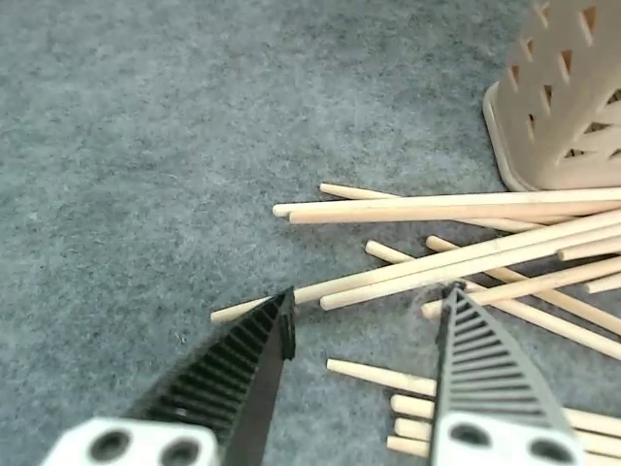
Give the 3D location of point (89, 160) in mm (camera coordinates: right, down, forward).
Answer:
(-110, -37, 220)

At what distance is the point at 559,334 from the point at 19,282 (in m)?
0.224

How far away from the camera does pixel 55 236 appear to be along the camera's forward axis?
0.665 feet

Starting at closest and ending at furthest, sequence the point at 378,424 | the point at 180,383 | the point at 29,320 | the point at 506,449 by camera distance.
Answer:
the point at 506,449 < the point at 180,383 < the point at 378,424 < the point at 29,320

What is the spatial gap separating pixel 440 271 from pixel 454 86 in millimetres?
105

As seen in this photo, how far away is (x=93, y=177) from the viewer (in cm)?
21.5

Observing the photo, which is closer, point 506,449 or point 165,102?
point 506,449

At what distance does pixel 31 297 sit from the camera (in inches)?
7.50

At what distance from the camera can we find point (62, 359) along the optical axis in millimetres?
178

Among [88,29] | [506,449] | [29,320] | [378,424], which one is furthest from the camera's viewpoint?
[88,29]

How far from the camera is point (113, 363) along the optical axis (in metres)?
0.175

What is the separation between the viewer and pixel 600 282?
16.5 centimetres

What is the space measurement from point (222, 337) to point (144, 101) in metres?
0.173

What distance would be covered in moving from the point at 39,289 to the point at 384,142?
0.555 ft

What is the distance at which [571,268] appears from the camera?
6.79 inches

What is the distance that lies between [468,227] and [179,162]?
138mm

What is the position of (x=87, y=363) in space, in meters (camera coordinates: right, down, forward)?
(-0.089, 0.051, 0.176)

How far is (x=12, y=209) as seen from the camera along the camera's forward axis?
0.211 metres

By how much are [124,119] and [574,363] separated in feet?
0.761

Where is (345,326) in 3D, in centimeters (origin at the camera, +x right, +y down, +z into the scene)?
(1.4, 3.6, 17.3)

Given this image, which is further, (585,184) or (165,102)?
(165,102)

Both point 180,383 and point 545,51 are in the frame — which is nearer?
point 180,383

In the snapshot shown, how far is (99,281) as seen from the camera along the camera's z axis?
191 millimetres
